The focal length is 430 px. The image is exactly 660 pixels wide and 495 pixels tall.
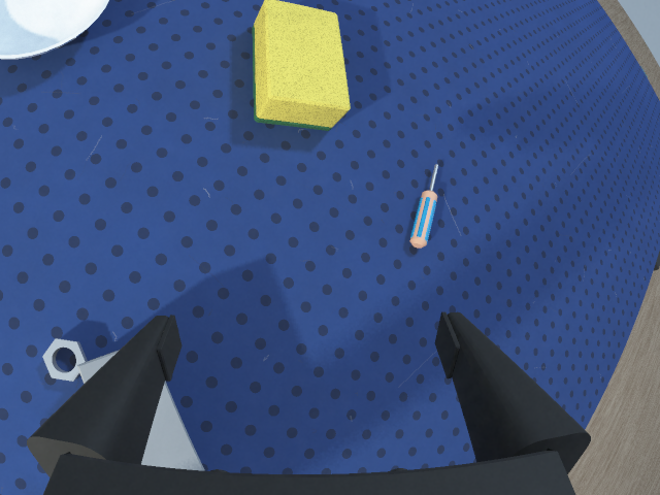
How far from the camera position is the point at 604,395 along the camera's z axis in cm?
151.4

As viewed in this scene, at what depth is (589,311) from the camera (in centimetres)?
48.2

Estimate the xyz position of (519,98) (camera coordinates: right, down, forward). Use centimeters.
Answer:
(25.2, -19.4, 50.8)

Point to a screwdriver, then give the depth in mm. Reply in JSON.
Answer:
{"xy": [424, 216], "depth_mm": 370}

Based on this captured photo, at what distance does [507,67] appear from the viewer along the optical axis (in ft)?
1.690

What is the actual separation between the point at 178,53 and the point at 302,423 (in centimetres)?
31.3

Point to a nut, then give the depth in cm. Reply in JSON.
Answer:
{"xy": [53, 363], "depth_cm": 22.6}

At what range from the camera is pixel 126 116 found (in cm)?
29.0

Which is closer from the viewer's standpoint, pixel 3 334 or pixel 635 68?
pixel 3 334

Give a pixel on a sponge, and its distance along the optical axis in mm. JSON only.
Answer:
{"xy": [298, 67], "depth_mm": 317}

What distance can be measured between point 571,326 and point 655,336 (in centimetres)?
203.5

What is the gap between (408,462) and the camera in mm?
331

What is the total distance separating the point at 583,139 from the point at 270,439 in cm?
59.3

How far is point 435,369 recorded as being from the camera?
360 mm

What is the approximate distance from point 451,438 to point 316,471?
133 mm

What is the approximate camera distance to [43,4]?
0.270 m

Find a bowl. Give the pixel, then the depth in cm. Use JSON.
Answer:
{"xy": [22, 25], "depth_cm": 25.9}

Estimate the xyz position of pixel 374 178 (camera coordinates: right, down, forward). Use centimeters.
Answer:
(4.0, -6.0, 37.4)

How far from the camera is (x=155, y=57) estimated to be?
12.19 inches

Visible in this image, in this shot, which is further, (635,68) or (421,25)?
(635,68)

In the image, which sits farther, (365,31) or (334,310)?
(365,31)
